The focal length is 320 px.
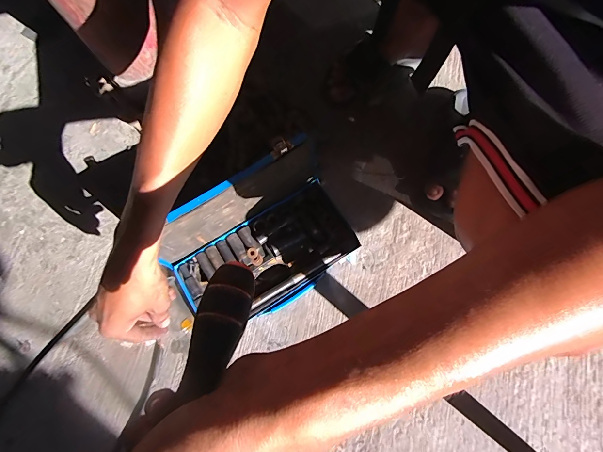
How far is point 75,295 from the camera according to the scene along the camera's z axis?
582 millimetres

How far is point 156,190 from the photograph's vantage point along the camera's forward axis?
0.986 ft

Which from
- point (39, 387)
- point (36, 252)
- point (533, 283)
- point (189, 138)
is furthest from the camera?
point (36, 252)

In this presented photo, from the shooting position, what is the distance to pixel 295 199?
1.906 ft

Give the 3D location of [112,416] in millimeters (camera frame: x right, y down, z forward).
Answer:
(-311, 313, 528)

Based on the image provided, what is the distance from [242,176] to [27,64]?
2.122 feet

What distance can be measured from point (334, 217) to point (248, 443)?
47.3 centimetres

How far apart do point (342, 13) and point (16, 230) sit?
0.840m

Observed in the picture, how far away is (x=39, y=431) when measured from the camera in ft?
1.677

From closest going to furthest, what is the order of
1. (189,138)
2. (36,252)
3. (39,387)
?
(189,138) → (39,387) → (36,252)

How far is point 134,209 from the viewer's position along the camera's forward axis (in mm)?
299

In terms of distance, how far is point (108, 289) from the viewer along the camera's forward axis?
0.322 m

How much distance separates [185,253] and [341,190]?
30.2 centimetres

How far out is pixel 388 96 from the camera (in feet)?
2.165

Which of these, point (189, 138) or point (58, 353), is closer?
point (189, 138)

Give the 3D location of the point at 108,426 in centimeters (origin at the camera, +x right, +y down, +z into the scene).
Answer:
(-31.5, 32.7, 52.4)

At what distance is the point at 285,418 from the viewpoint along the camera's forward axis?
0.126m

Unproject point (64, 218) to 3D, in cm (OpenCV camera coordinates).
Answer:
(-45.4, -1.3, 61.6)

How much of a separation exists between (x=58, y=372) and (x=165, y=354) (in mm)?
184

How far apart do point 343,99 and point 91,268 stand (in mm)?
588

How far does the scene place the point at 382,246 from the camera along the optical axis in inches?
23.11

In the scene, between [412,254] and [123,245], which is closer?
[123,245]

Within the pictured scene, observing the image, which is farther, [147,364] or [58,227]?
[58,227]
